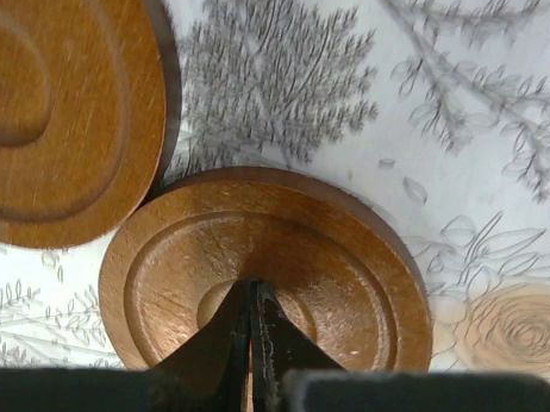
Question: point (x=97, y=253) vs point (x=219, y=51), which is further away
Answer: Point (x=97, y=253).

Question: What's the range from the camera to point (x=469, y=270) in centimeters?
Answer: About 13.7 centimeters.

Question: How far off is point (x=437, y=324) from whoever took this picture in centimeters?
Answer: About 14.7 centimeters.

